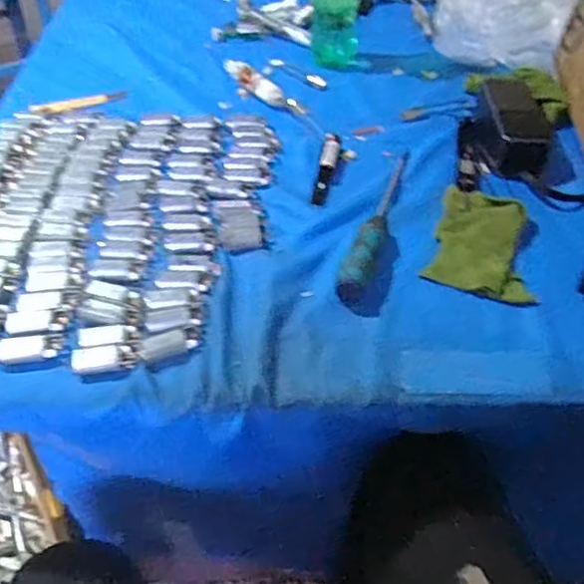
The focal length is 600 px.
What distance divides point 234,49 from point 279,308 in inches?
19.00

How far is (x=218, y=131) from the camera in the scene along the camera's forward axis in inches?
26.78

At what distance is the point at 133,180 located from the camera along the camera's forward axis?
0.61m

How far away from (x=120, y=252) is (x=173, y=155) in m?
0.15

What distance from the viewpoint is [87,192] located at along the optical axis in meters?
0.60

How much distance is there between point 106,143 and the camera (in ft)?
2.16

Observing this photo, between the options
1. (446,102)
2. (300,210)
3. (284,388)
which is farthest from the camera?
(446,102)

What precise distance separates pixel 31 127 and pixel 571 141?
0.60 m

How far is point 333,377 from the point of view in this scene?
1.538 feet

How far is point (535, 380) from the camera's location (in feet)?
1.56

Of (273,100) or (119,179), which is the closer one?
(119,179)

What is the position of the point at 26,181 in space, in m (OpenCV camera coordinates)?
(-0.268, -0.111, 0.609)

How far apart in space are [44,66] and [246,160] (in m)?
0.34

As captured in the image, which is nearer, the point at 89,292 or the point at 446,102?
the point at 89,292

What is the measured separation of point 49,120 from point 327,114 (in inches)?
12.69

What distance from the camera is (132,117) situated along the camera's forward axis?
70.0 centimetres

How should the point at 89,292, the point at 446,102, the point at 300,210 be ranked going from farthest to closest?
1. the point at 446,102
2. the point at 300,210
3. the point at 89,292

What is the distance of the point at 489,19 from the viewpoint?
0.86m

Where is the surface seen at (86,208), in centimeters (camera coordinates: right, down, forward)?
(-19.8, -8.0, 58.1)

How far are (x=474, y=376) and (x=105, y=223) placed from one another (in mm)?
357

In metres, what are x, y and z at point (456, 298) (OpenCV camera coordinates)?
(0.145, 0.006, 0.531)

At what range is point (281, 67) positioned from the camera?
802 millimetres

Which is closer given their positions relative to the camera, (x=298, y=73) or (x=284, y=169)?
(x=284, y=169)
